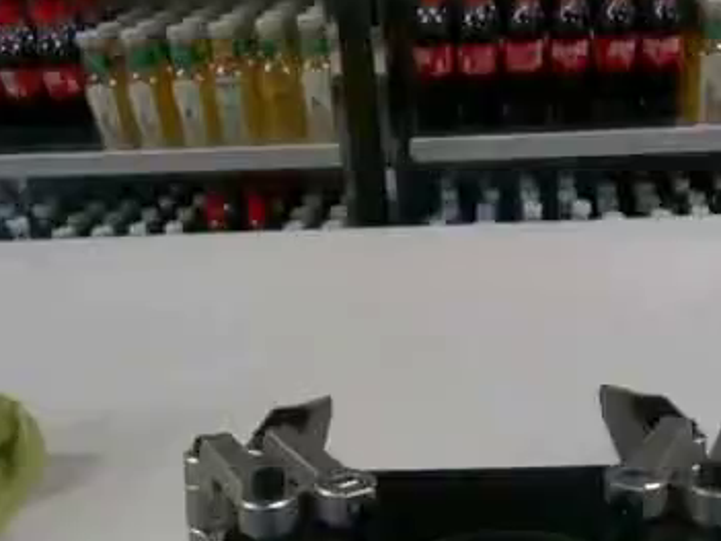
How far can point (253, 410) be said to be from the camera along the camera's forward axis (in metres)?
0.42

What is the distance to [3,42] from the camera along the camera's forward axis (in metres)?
1.19

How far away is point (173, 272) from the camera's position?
608mm

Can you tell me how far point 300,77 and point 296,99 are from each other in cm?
3.8

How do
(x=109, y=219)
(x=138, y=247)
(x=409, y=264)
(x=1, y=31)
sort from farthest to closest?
(x=109, y=219) → (x=1, y=31) → (x=138, y=247) → (x=409, y=264)

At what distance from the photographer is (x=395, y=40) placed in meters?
1.07

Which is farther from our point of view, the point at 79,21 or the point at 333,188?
the point at 333,188

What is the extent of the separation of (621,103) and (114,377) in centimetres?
87.6

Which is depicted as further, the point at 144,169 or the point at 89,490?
the point at 144,169

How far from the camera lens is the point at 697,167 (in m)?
1.22

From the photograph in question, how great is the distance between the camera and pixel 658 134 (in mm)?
1010

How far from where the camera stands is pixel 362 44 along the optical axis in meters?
0.96

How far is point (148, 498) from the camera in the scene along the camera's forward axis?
0.37 m

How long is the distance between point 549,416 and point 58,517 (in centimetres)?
26.3

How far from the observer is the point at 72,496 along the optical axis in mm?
378

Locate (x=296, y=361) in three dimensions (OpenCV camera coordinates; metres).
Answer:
(-0.041, 0.060, 0.465)

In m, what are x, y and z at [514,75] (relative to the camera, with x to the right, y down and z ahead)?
(0.245, -0.308, 1.051)

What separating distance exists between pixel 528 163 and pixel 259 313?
0.89 metres

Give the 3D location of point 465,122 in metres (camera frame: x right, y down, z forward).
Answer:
(0.173, -0.241, 1.098)

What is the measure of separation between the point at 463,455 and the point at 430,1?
0.83m

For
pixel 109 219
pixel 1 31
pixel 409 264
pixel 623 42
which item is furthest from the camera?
pixel 109 219

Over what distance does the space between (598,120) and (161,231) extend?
2.613 ft
